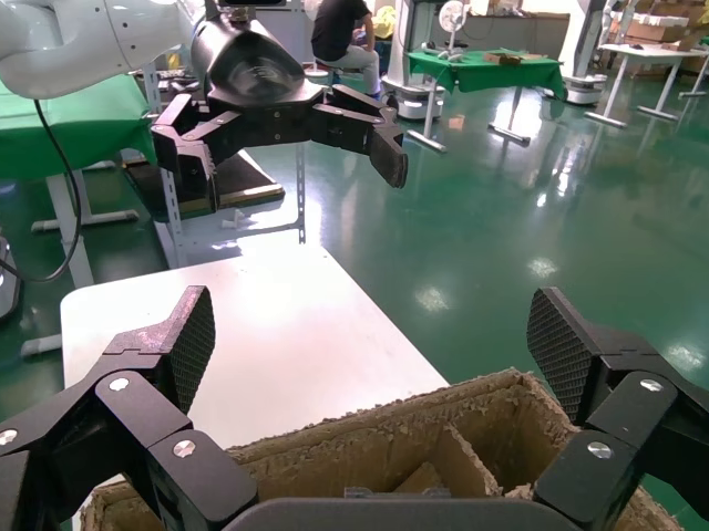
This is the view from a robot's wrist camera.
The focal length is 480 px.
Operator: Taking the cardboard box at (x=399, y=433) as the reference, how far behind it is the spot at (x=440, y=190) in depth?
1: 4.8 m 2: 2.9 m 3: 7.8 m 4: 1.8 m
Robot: 2
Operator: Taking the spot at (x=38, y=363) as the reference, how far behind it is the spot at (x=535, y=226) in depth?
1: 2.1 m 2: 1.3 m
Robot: 2
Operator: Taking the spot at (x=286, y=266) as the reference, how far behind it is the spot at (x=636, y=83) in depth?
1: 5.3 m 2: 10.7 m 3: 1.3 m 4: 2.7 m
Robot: 1
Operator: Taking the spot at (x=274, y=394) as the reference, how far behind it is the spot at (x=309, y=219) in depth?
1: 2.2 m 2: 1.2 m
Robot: 1
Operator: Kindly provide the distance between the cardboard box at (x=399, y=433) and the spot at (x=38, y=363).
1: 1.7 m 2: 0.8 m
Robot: 1
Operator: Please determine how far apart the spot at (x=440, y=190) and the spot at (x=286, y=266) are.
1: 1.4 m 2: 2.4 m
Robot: 2
